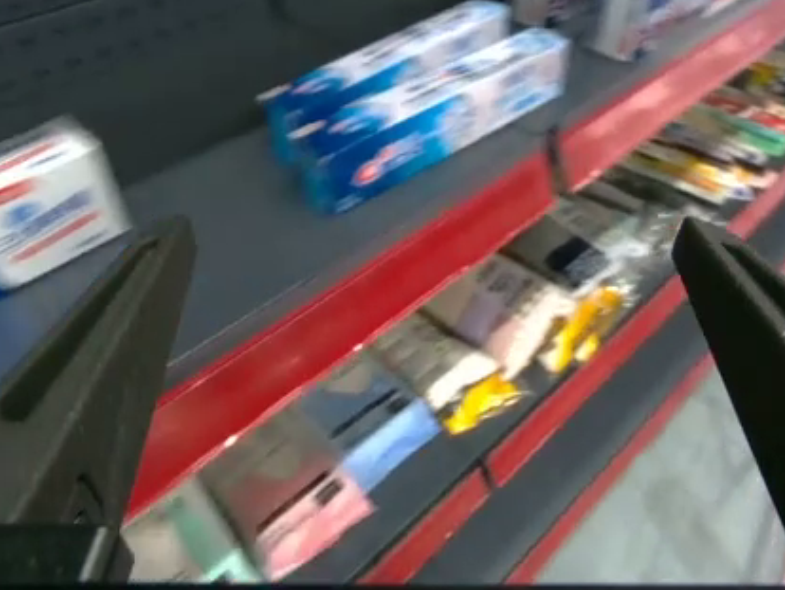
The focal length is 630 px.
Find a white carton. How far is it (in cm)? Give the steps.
Location: (27, 194)
Edges: (0, 144), (51, 268)
Apparent span = sqrt((51 - 0)^2 + (268 - 144)^2) = 134 px
True span ≈ 6.8 cm
Depth = focal length * true span / apparent span = 630 * 6.8 / 134 = 32.0 cm
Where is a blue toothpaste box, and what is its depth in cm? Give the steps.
Location: (378, 422)
Edges: (336, 443), (406, 385)
Apparent span = sqrt((406 - 336)^2 + (443 - 385)^2) = 91 px
True span ≈ 10.4 cm
Depth = focal length * true span / apparent span = 630 * 10.4 / 91 = 72.0 cm
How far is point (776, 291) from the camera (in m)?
0.101
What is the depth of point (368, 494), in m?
0.664
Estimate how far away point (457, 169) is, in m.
0.380
